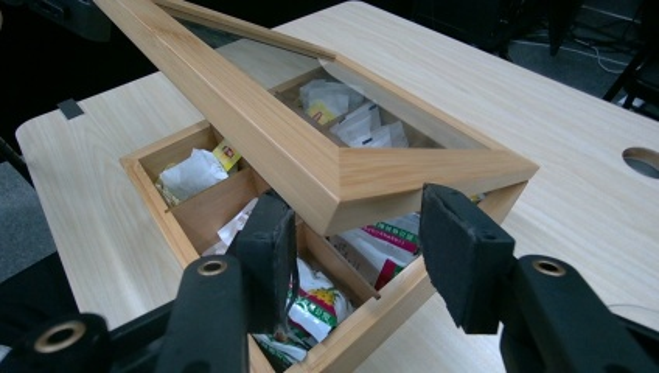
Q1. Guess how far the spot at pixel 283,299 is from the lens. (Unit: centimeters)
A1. 7.6 centimeters

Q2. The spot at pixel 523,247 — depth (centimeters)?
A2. 29.7 centimeters

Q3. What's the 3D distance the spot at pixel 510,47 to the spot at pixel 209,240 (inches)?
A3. 79.4 inches

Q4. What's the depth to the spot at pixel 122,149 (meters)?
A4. 0.392 meters

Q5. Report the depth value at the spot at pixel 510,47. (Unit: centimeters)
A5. 179.6 centimeters

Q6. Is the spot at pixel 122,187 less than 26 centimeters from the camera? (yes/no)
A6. no

